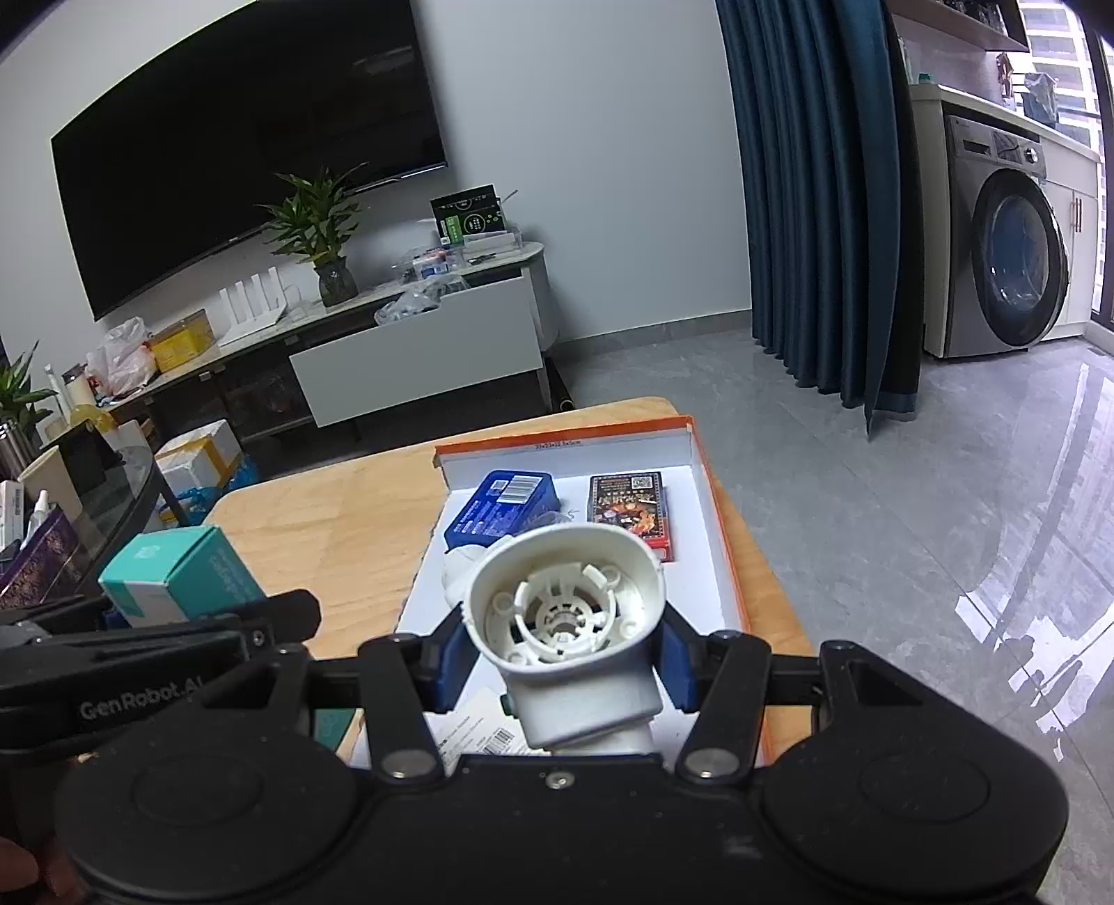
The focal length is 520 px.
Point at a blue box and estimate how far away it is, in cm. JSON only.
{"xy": [505, 512], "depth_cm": 37.9}
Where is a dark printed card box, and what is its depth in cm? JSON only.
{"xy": [631, 505], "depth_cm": 38.0}
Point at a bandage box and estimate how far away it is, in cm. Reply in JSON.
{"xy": [182, 575], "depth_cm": 12.5}
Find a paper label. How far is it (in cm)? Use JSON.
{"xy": [481, 732], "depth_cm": 24.0}
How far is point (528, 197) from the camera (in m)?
1.403
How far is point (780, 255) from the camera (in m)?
1.268
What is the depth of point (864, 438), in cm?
108.4
